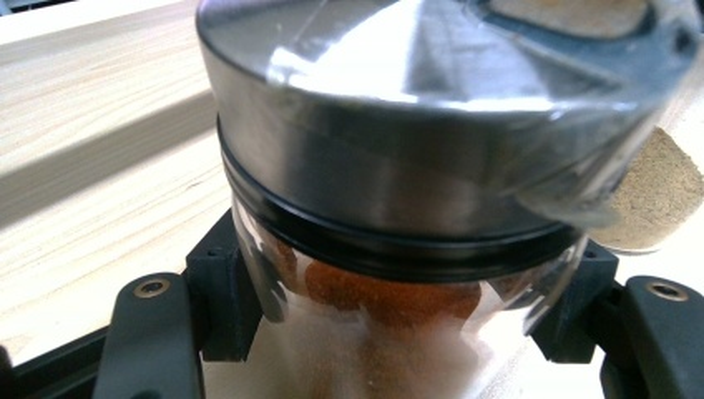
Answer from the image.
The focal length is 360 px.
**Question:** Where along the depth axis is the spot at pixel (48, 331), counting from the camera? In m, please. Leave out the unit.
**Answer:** 0.114

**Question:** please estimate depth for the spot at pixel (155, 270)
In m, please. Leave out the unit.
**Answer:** 0.131

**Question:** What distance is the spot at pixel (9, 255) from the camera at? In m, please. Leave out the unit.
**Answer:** 0.134

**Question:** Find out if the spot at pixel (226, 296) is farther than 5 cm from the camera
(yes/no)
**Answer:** Yes.

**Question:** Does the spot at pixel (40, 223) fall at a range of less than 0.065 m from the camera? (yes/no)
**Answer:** No.

